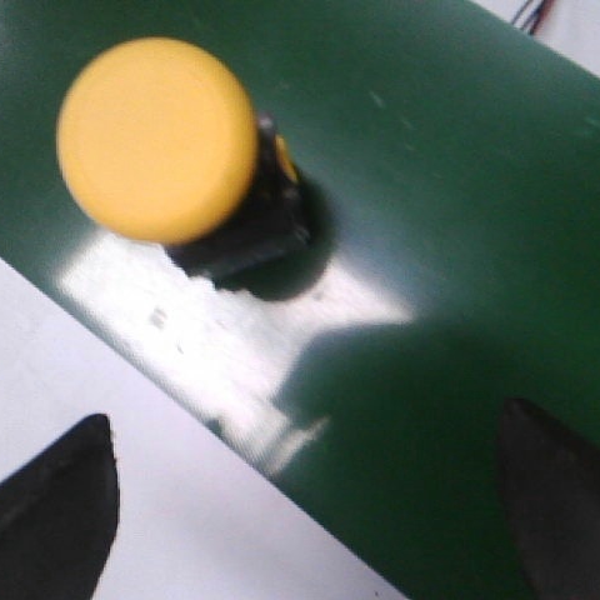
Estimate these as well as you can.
(1) Where is the yellow button @ (158, 140) vertically relative to where my hand is pointing, in the wrist camera image?
A: 0.059 m up
B: 0.059 m down
Solution: A
(2) Give the horizontal offset in the image from the fingertips to the yellow button @ (158, 140).
A: 0.023 m left
B: 0.023 m right
Solution: A
